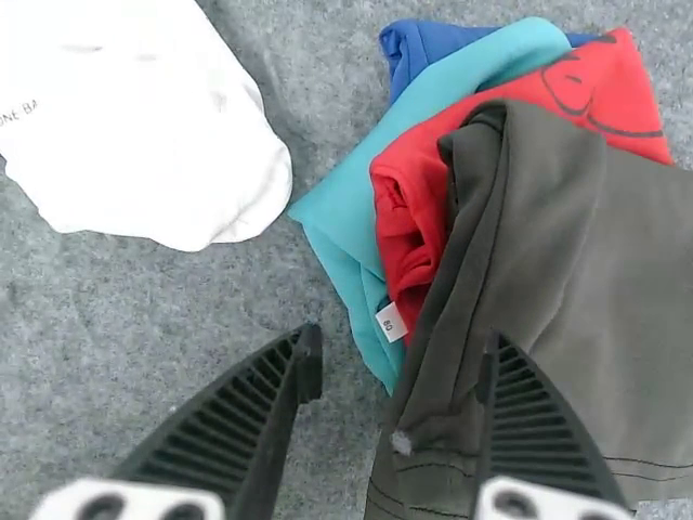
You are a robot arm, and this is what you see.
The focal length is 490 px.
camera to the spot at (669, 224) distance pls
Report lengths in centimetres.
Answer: 20.2 centimetres
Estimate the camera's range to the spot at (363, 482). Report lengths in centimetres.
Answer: 24.5 centimetres
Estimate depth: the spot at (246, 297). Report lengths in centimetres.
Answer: 23.2 centimetres
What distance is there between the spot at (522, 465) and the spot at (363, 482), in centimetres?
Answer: 18.0 centimetres
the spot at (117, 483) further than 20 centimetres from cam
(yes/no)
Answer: no
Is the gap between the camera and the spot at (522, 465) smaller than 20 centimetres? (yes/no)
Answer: yes
